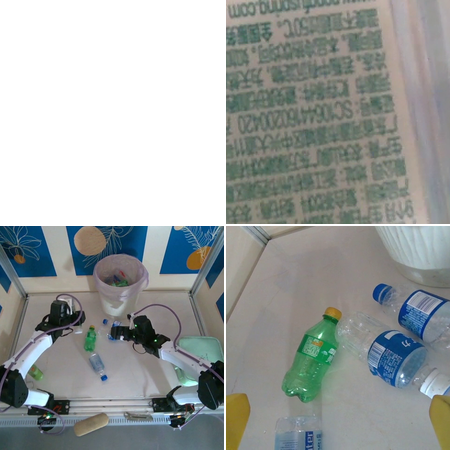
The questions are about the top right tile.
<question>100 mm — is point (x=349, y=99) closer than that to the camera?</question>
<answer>yes</answer>
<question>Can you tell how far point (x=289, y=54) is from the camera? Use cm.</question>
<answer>It's 6.0 cm away.</answer>
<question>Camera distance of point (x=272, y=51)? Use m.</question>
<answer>It's about 0.060 m away.</answer>
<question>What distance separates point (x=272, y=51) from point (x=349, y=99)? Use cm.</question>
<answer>The distance is about 1.3 cm.</answer>
